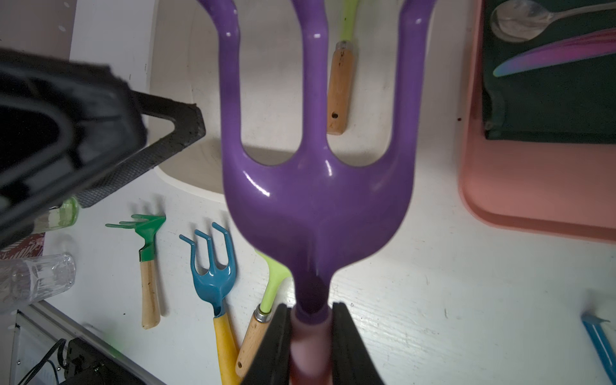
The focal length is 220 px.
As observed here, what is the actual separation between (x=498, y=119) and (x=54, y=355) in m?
0.762

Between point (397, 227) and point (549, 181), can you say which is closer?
point (397, 227)

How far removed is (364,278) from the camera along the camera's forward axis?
0.236 metres

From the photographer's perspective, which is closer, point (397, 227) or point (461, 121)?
point (397, 227)

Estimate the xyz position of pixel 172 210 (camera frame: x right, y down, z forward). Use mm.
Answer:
(-210, 29, 333)

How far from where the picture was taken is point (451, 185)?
0.692 ft

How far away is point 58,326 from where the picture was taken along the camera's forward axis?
421mm

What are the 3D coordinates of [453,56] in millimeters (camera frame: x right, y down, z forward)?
(142, -123, 212)

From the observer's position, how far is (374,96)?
0.233 m

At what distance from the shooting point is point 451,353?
208 mm

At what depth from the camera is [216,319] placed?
0.916 ft

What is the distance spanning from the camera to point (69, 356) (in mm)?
393

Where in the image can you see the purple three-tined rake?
(316, 199)

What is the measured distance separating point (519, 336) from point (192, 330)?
0.382 m

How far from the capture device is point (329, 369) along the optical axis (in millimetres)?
77

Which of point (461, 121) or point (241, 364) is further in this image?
point (241, 364)

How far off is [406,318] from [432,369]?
0.158ft

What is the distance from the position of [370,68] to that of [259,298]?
0.289 m
